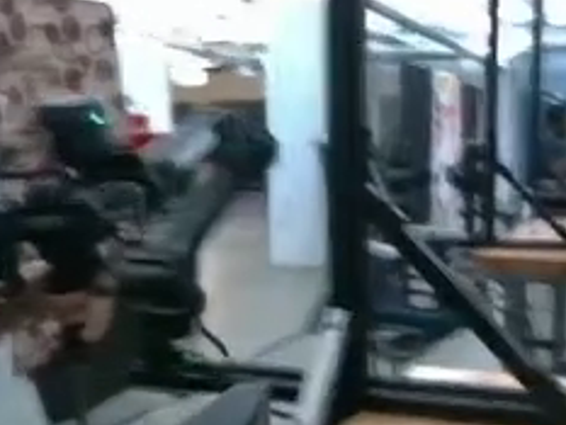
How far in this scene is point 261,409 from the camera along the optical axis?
9.5 centimetres

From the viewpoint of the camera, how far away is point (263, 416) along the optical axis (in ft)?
0.309

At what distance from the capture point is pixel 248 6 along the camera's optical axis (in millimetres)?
4674

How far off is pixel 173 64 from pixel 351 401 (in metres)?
3.874

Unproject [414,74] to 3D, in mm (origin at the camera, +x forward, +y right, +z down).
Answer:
(3842, 648, -665)

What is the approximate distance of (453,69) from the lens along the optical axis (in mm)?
3884

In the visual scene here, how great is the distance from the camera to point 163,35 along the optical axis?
14.445 feet

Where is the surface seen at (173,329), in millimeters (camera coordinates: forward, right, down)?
(813, -109, 121)

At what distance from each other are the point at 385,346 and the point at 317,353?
0.382 feet

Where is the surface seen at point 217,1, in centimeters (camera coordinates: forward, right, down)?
(456.6, -34.3, -116.1)

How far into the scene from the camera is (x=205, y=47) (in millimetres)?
4566

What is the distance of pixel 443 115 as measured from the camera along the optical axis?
3.901 metres

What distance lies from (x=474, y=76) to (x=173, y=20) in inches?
64.99

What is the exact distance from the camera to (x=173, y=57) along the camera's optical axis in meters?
4.479

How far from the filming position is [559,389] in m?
0.731

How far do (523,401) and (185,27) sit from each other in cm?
396.7
